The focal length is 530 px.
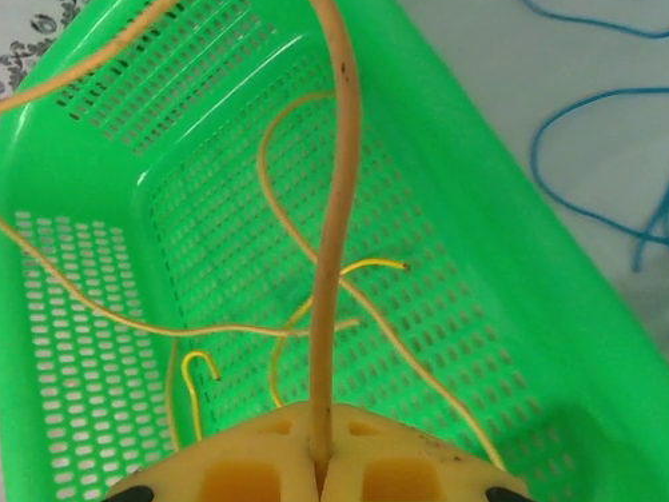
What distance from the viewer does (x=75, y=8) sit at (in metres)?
0.319

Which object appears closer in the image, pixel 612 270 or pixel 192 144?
pixel 612 270

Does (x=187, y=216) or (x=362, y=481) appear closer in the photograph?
(x=362, y=481)

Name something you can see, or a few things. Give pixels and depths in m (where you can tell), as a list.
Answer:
- yellow cable (339,226)
- green basket (426,239): 0.262 m

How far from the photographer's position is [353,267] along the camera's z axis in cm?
27.9

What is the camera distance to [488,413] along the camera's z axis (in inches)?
9.21

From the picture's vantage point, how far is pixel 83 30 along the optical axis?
0.961ft

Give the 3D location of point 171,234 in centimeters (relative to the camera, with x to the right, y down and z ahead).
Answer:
(-11.1, -1.1, 35.5)

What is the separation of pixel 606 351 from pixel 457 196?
123 mm

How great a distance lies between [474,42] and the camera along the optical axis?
27.2 cm

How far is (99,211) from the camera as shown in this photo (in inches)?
13.79

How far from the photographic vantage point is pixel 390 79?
7.58 inches

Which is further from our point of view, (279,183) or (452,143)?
(279,183)

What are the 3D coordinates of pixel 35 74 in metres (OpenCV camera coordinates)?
(-0.182, -0.107, 0.307)

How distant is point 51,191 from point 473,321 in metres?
0.270

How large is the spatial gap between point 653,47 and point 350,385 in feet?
0.688

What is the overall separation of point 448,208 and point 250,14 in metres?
0.172

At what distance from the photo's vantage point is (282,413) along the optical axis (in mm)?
86
